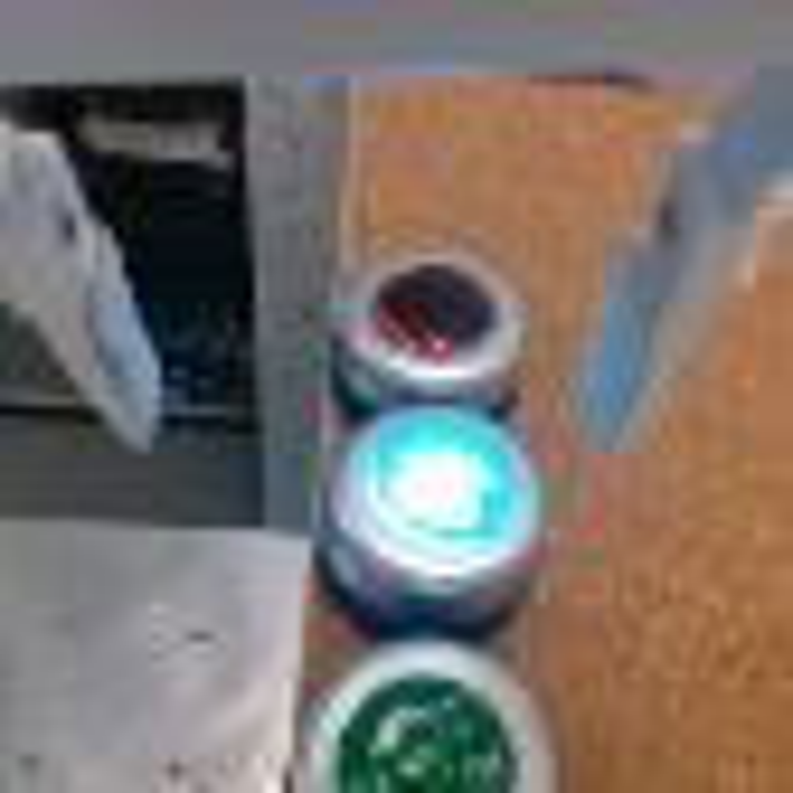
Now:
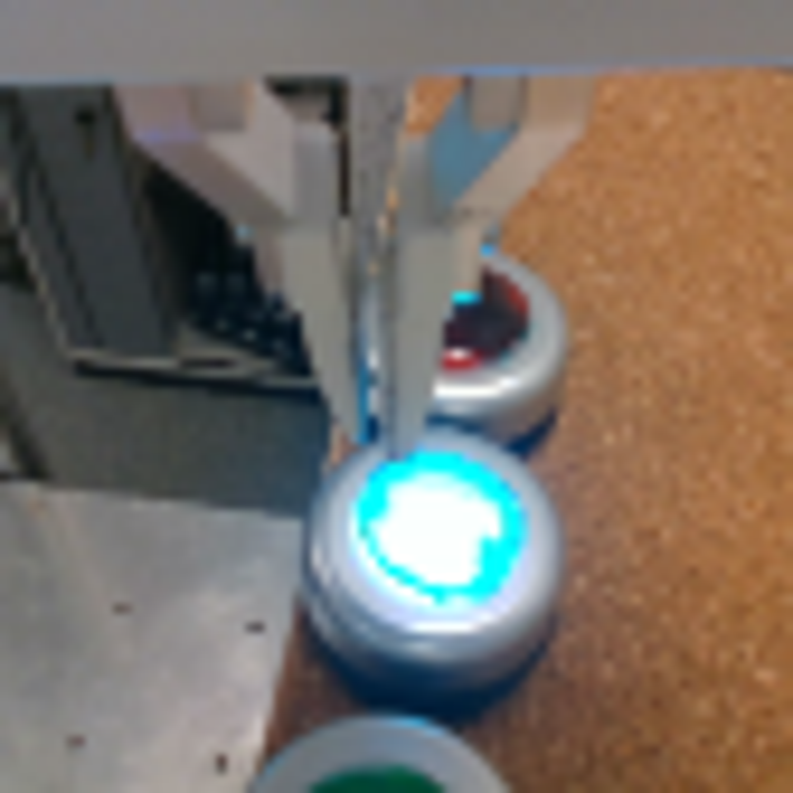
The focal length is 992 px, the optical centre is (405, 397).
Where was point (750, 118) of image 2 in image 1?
[651, 136]
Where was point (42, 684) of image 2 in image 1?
out of view
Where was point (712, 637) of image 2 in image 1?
[664, 567]
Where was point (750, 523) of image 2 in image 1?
[686, 475]
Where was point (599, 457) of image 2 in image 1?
[556, 427]
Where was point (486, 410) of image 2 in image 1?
[465, 387]
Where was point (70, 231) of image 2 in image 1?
out of view
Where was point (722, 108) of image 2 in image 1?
[626, 128]
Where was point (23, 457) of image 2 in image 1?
out of view
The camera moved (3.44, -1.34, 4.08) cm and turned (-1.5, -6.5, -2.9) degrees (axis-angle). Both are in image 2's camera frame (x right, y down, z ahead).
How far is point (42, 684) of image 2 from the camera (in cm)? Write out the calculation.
Match in image 1: out of view, so can't triangulate
Depth by eye: about 71.1 cm
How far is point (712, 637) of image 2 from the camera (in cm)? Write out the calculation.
Match in image 1: (664, 567)
Lens distortion: small
With the camera's turn undone = (664, 567) rotated by (1.5, 6.5, 2.9) degrees = (778, 562)
Shift in y = 562 - 637 = -75 px
Pixels from centre = 562 - 397 = 165 px
Depth = (focal length * move down - pixels from centre * move ahead) / shift = (992 * (-1.34) - 165 * 4.08) / (-75) = (-1329.28 - 673.2) / (-75) = -2002.48 / (-75) = 26.7 cm
